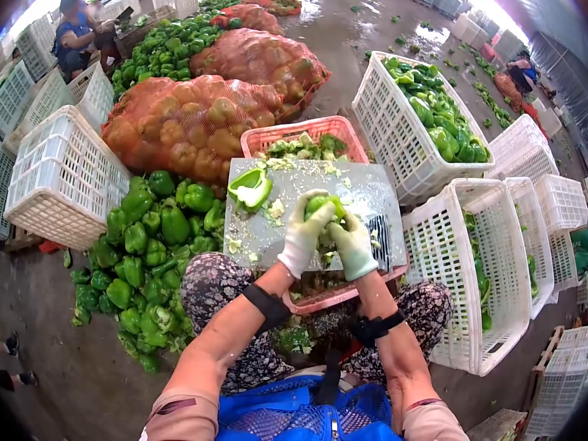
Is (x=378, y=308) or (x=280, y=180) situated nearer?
(x=378, y=308)

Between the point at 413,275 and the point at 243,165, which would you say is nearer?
the point at 243,165

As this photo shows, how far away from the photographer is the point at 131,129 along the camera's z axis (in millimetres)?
567

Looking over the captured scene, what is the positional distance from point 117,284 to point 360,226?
28.04 inches

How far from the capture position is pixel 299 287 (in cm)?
65.8

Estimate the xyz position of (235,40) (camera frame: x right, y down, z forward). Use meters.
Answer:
(-0.281, -0.857, 0.799)

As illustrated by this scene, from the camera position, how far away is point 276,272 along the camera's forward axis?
342 millimetres

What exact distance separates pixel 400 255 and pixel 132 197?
0.82 metres

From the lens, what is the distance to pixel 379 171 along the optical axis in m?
0.61

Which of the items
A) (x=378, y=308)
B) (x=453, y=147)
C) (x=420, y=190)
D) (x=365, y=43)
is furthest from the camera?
(x=365, y=43)

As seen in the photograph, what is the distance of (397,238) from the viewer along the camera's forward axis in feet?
1.81

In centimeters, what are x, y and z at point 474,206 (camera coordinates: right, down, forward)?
(65.9, -4.4, 63.2)

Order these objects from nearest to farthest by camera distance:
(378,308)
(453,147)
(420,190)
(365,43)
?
(378,308) → (453,147) → (420,190) → (365,43)

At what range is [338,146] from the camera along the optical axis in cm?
72.4

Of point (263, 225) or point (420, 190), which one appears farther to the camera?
point (420, 190)

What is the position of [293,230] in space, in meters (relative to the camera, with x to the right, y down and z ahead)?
(-0.001, 0.016, 0.357)

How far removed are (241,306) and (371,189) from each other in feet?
1.48

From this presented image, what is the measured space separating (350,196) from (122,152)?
800 millimetres

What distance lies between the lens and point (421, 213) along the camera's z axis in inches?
22.18

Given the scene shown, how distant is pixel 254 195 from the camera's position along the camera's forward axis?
19.92 inches

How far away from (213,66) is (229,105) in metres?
0.46

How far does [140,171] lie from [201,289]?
0.65 m

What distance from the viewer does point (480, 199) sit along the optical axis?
603 millimetres
